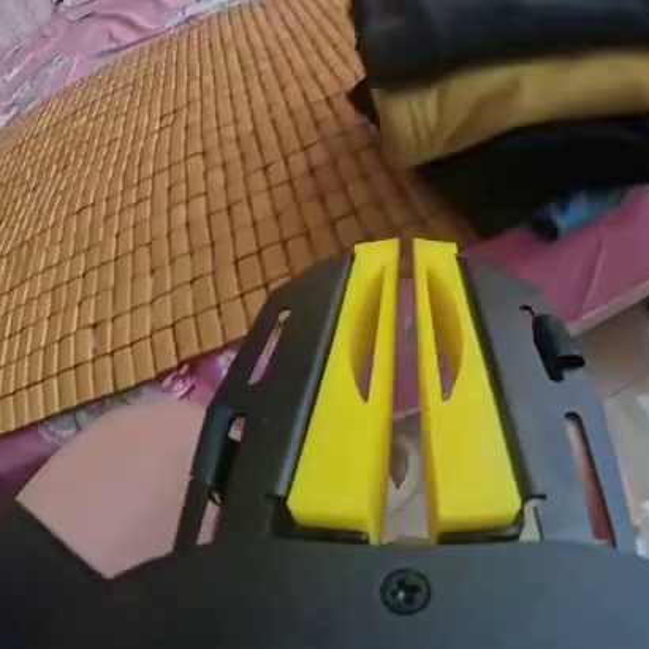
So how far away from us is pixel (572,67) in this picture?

21.9 cm

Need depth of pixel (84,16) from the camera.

121.5 cm

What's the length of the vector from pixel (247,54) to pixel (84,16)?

113.1 cm

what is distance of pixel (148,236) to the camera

45.8 cm

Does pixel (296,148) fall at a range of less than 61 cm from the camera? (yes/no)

yes

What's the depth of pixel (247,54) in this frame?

62.5 cm

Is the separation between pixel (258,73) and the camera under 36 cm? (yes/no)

no

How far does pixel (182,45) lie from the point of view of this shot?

73.8 cm

